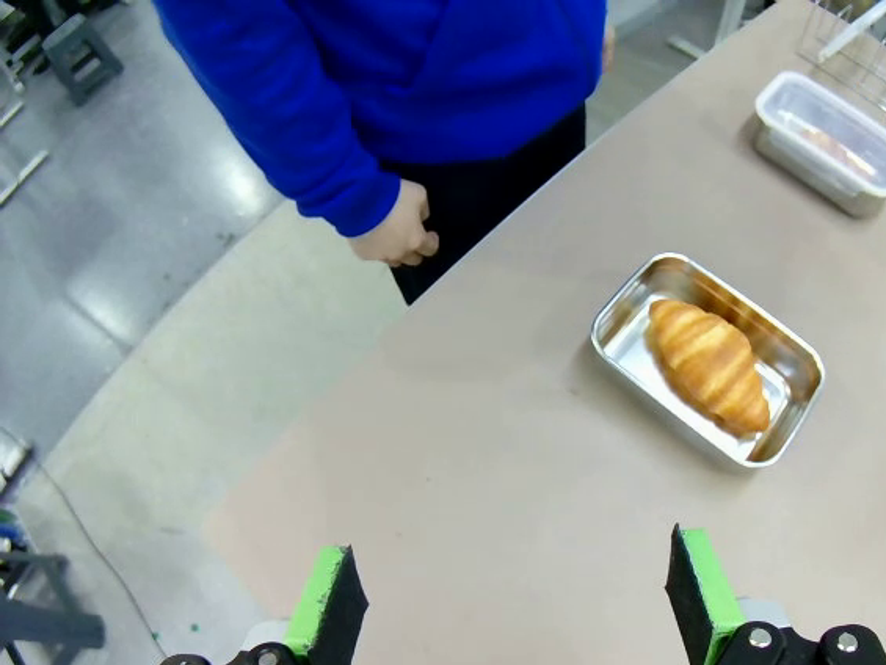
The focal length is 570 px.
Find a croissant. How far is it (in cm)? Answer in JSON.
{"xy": [706, 359], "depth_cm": 45.4}
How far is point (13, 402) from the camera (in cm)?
153.4
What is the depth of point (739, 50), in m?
0.678
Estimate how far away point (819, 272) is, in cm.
53.1
